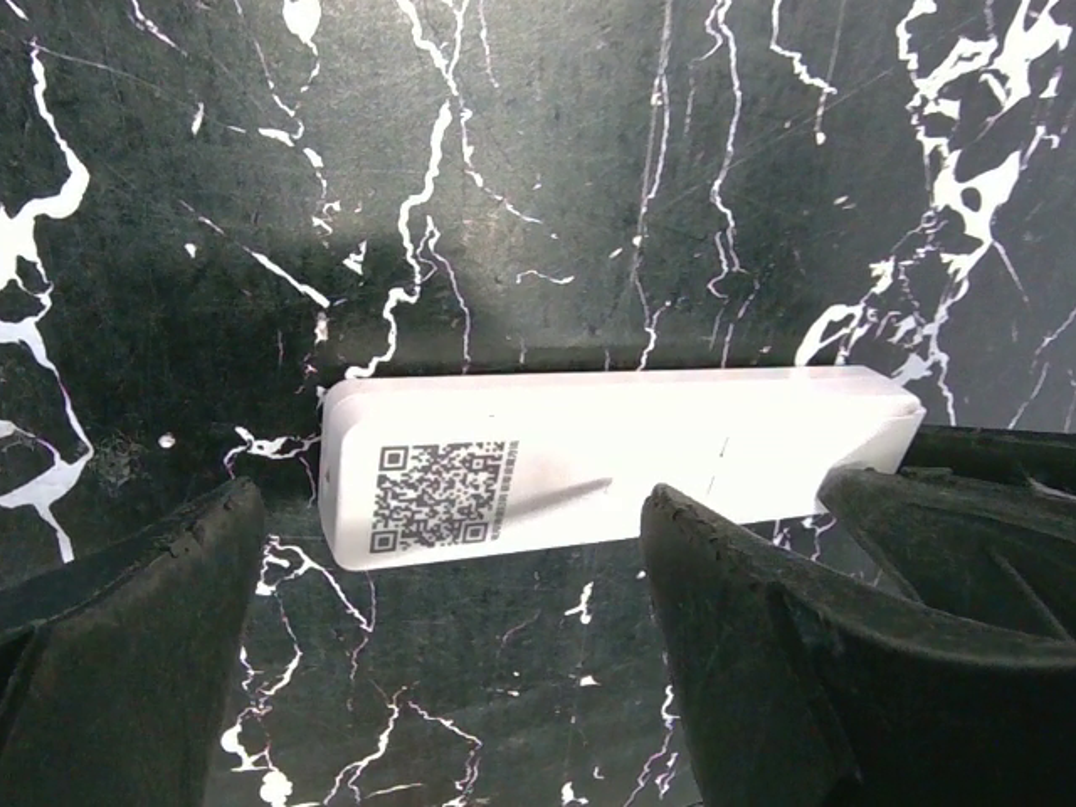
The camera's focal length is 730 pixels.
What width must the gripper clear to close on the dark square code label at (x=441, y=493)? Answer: Looks like 2.7 cm.
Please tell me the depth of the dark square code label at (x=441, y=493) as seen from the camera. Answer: 14.4 cm, roughly.
